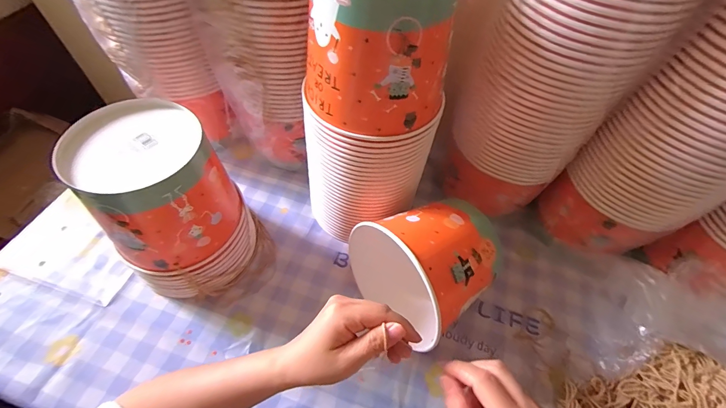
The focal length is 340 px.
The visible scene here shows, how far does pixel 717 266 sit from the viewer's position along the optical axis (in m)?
0.431

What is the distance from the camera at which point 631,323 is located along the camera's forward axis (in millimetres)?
450

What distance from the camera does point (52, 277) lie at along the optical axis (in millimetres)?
474

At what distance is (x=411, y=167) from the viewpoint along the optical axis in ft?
1.480

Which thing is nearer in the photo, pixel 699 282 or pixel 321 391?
pixel 321 391

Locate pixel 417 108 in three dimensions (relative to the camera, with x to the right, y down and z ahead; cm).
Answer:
(5.5, -9.6, 34.5)

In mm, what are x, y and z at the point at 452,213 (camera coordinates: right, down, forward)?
(109, 12, 414)

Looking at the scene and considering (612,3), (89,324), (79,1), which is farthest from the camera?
(89,324)

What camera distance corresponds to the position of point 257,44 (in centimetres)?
40.0

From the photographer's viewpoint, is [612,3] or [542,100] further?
[542,100]

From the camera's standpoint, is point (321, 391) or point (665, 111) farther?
point (321, 391)

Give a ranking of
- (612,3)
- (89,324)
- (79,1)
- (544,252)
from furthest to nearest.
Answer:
(544,252), (89,324), (79,1), (612,3)

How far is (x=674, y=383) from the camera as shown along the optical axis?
40.1cm

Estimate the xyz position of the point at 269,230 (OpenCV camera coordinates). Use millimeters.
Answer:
(-147, 42, 534)

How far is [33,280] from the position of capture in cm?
45.6

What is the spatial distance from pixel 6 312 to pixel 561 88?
708mm

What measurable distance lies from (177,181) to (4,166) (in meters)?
0.787

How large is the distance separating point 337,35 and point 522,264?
16.71 inches

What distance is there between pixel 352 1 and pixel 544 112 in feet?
0.766

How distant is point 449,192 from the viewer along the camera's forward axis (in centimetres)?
56.3

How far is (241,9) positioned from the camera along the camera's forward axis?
0.367 m

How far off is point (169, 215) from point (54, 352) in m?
0.256

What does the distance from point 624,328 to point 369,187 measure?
397 millimetres
